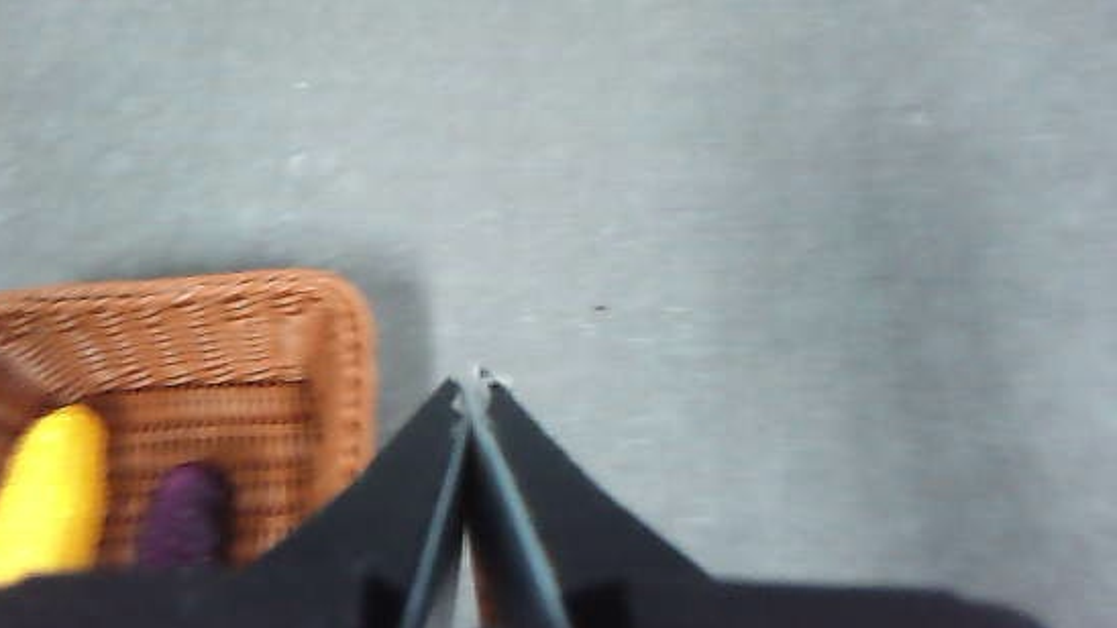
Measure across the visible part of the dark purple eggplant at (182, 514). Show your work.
True size ~ 3.7 cm
Endpoints: (141, 514), (233, 514)
Size in pixels = 233 - 141 = 92 px
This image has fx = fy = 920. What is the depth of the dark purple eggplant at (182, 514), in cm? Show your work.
Distance = focal length * true size / size in pixels = 920 * 3.7 / 92 = 37.0 cm
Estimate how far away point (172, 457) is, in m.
0.43
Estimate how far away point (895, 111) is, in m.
0.53
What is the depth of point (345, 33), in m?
0.56
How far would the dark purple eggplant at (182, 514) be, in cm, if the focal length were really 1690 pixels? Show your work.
Distance = focal length * true size / size in pixels = 1690 * 3.7 / 92 = 68.0 cm
